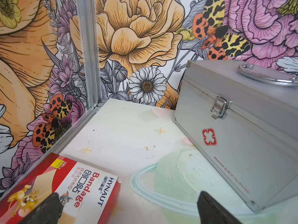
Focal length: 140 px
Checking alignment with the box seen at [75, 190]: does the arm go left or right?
Left

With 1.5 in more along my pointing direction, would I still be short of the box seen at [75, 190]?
Yes

